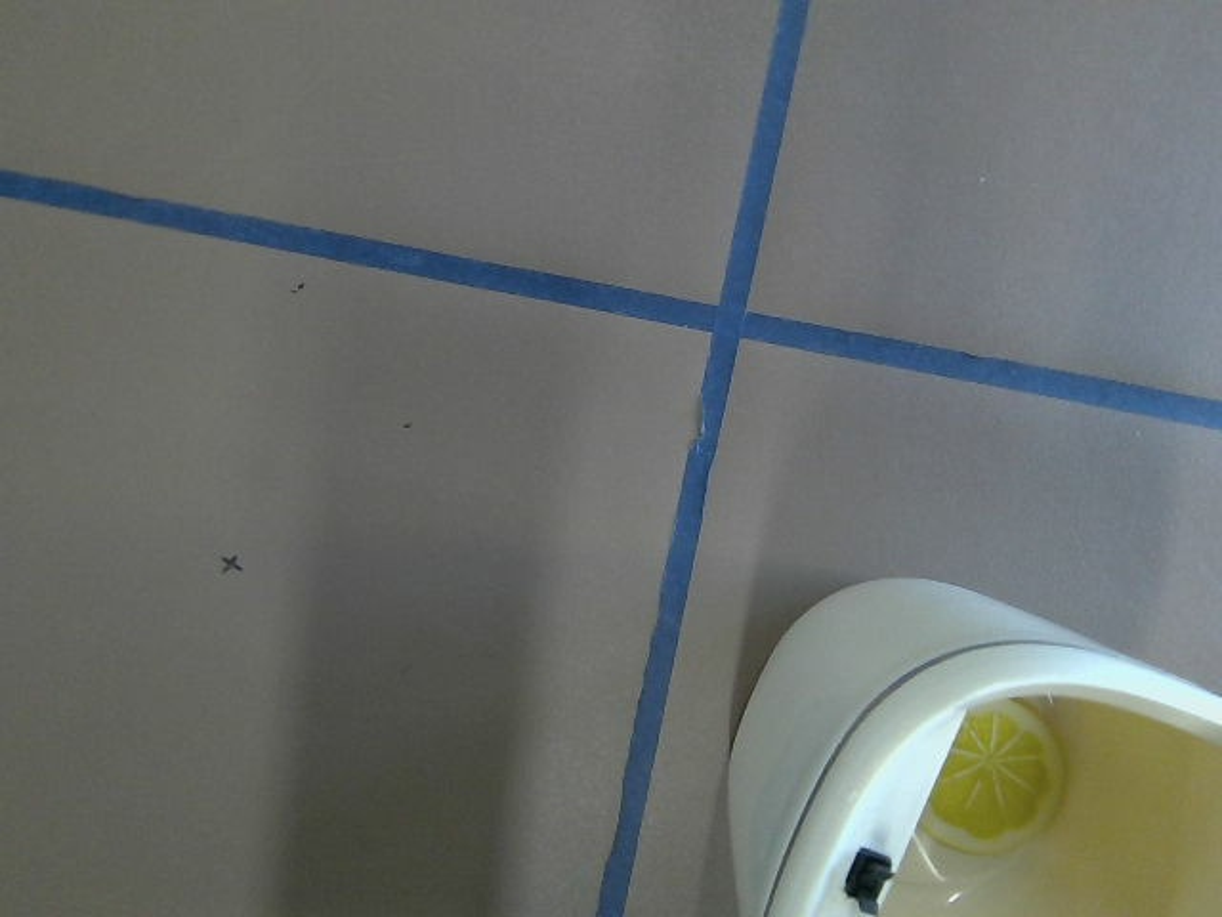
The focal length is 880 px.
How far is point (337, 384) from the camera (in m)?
0.330
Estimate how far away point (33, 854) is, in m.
0.344
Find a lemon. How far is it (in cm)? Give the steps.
Pixel: (995, 797)
Endpoints: (970, 853), (1032, 713)
Span in pixels = sqrt((1032 - 970)^2 + (853 - 713)^2) = 153 px
Real span ≈ 5.7 cm
Depth = focal length * real span / span in pixels = 880 * 5.7 / 153 = 32.8 cm
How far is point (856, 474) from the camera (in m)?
0.327
